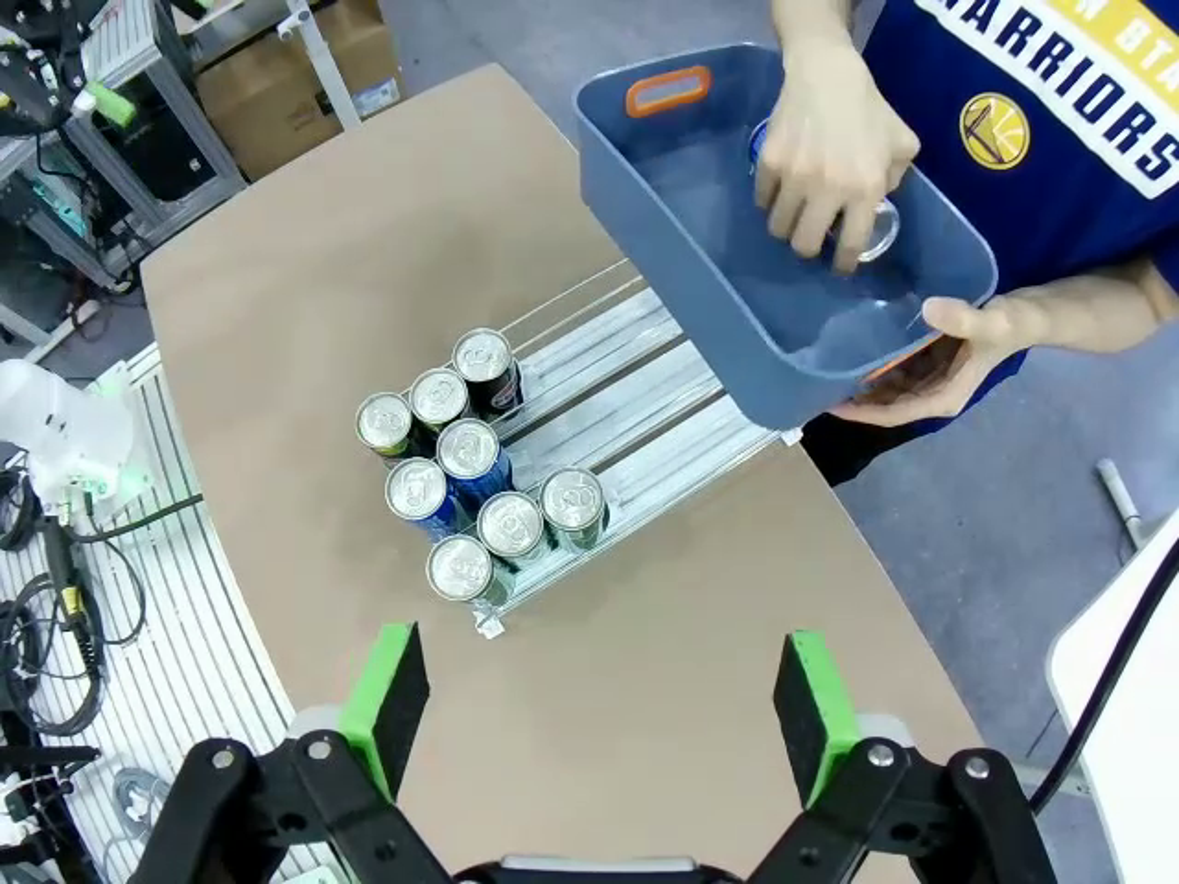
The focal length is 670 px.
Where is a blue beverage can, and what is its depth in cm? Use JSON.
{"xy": [472, 455], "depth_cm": 53.2}
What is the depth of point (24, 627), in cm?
73.8
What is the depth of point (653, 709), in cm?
60.6
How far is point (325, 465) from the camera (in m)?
0.683
